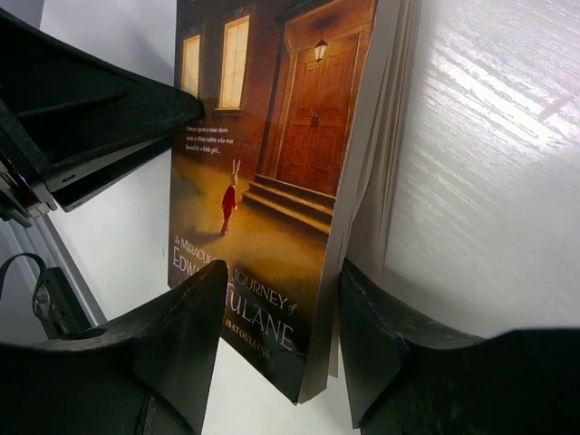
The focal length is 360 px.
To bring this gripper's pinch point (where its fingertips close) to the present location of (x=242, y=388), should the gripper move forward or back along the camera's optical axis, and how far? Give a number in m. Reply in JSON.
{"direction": "forward", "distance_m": 0.056}

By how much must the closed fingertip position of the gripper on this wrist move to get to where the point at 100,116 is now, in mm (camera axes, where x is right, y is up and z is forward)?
(-76, 63, 1)

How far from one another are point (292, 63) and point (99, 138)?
85 mm

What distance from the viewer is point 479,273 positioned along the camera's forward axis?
0.123 m

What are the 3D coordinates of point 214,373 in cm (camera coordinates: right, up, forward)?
(-4.7, -9.4, 21.8)

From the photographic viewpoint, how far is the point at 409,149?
0.134 metres

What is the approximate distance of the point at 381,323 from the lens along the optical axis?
0.260 feet

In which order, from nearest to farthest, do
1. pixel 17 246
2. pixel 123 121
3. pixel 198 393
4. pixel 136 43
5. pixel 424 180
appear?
pixel 198 393 → pixel 424 180 → pixel 123 121 → pixel 136 43 → pixel 17 246

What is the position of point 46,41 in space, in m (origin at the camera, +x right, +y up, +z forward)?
(-0.100, 0.073, 0.144)

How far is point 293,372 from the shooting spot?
13.2 centimetres

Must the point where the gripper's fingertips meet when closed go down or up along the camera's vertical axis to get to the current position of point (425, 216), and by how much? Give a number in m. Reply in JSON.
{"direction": "up", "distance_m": 0.021}

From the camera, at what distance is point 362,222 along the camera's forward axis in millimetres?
141

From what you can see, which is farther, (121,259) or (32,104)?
(121,259)

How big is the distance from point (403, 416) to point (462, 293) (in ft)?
0.254

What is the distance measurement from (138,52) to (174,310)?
20.6 cm

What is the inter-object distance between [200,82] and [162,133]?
0.108 feet

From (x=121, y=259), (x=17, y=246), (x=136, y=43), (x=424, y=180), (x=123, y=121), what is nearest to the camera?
(x=424, y=180)

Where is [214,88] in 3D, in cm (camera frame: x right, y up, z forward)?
(-3.6, 6.2, 16.7)

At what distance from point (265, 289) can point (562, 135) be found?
11.1 centimetres

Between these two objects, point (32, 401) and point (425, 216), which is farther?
point (425, 216)

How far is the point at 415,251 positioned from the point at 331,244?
38mm

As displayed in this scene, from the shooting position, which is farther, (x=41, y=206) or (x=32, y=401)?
(x=41, y=206)

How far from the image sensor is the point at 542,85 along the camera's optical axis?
107 millimetres

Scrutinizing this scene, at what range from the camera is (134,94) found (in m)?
0.160

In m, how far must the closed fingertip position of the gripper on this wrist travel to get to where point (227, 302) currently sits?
0.030

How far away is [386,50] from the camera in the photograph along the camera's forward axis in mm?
112

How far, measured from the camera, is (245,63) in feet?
0.491
